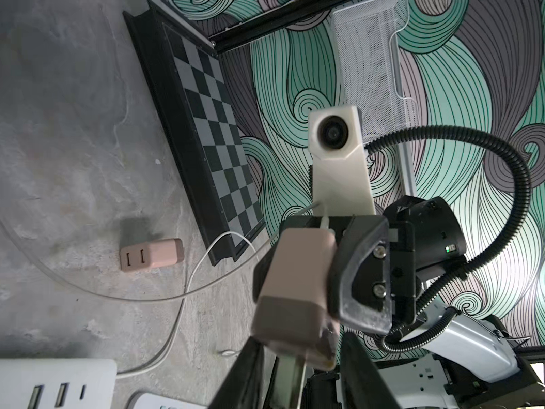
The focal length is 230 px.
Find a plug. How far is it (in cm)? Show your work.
Location: (160, 253)
Edges: (149, 242), (153, 267)
Size in pixels = √((153 − 149)² + (267 − 242)²) = 25 px
Actual size ≈ 2.4 cm
Distance from the camera = focal length × actual size ÷ size in pixels = 230 × 2.4 ÷ 25 = 22.1 cm
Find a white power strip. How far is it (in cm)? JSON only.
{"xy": [83, 374], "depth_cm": 16.3}
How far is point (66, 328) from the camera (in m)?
0.18
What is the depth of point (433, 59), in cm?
54.8
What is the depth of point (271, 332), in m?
0.08
